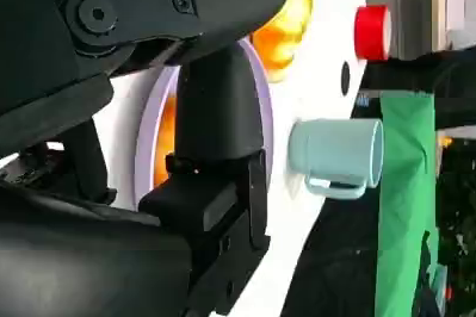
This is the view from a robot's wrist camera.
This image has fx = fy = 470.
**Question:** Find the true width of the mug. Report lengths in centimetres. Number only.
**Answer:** 11.5

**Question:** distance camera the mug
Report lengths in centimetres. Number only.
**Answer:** 52.9

